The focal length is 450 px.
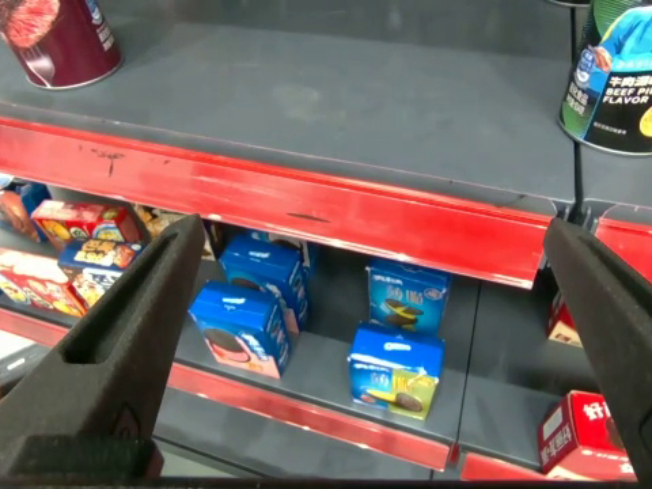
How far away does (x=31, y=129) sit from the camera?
0.980 feet

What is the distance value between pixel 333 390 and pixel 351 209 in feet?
1.326

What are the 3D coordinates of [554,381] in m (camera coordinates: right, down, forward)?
(0.307, 0.183, 0.577)

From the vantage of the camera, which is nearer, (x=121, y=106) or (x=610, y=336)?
(x=610, y=336)

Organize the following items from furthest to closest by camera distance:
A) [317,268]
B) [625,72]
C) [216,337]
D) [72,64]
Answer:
[317,268]
[216,337]
[72,64]
[625,72]

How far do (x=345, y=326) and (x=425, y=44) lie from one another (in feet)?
1.376

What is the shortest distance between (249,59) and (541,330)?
53.5cm

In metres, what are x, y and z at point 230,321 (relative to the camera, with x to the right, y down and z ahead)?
(-0.110, 0.089, 0.520)

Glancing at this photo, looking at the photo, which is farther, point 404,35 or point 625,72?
point 404,35

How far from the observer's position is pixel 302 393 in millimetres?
593

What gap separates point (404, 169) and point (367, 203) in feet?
0.088

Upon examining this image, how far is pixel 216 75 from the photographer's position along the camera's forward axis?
0.320m

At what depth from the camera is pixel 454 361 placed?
0.608 m

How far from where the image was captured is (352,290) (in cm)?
68.2

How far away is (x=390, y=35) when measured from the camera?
34.0 centimetres

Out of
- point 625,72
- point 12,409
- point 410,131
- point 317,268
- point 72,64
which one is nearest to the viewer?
point 12,409

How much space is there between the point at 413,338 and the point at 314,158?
0.290 meters

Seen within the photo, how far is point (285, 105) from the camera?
0.944 ft

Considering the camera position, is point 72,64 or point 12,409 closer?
point 12,409

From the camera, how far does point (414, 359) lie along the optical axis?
0.465 meters

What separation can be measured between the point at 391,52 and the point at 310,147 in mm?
121

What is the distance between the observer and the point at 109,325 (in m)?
0.086

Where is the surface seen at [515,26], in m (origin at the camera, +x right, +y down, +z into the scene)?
(0.148, -0.170, 0.336)
